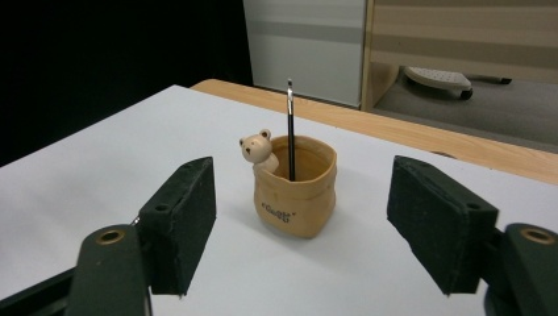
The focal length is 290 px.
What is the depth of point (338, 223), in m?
0.294
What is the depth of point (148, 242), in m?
0.069
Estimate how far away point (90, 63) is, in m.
1.035
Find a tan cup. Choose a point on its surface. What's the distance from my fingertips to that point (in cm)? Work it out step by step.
Where the fingertips would meet: at (301, 174), depth ≈ 11.2 cm
Tan cup: at (294, 204), depth ≈ 25.2 cm
Forward = object depth - fingertip depth = 25.2 - 11.2 = 14.0 cm
Right of the fingertips ≈ 0.5 cm
Down from the fingertips ≈ 3.5 cm
Distance = √(forward² + right² + down²) = √(14.0² + 0.5² + 3.5²) = 14.4 cm
